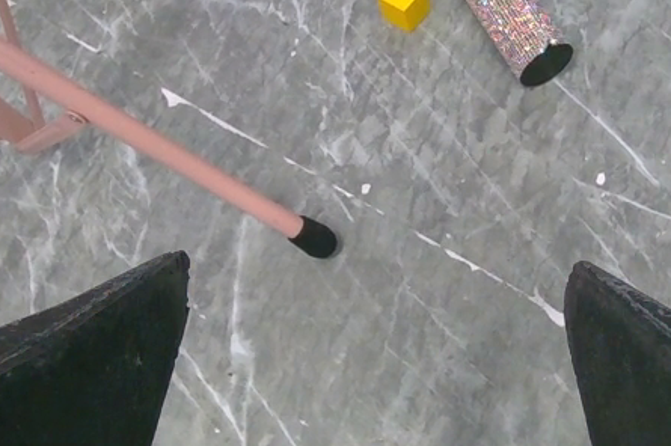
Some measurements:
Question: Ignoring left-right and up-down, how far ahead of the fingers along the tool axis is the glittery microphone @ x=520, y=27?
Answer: 24.7 centimetres

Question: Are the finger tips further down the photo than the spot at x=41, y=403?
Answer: Nope

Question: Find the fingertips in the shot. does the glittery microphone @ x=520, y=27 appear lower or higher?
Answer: Higher

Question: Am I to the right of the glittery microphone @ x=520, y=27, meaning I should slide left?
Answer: Nope

